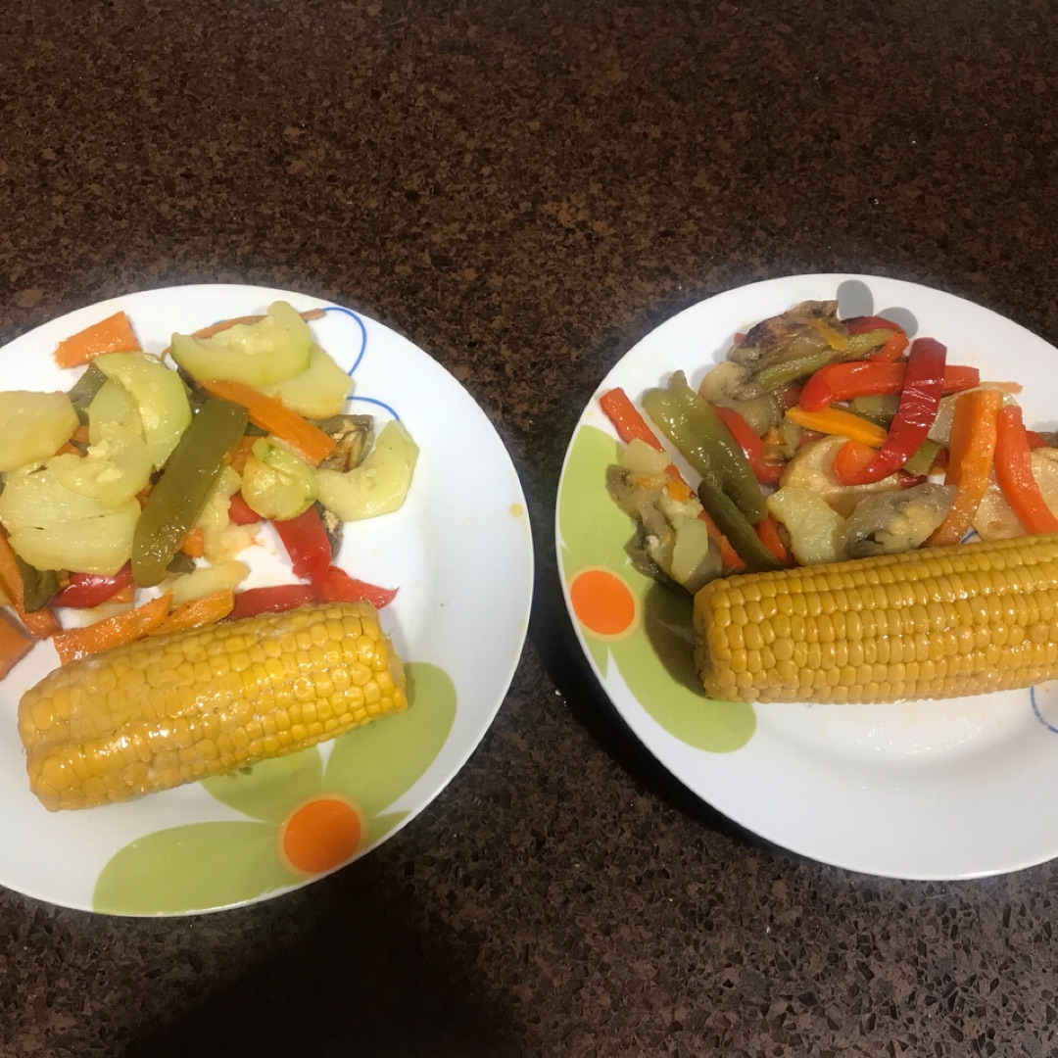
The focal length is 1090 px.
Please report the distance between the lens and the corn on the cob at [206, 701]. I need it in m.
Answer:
0.392
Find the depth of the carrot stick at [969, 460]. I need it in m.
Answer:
0.470
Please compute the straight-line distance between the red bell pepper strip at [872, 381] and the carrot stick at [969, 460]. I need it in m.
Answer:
0.054
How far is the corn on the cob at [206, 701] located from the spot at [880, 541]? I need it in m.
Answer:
0.274
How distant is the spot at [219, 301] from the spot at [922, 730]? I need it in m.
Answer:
0.348
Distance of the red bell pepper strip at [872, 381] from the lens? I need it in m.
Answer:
0.481
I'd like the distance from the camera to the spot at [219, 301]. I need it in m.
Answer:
0.474
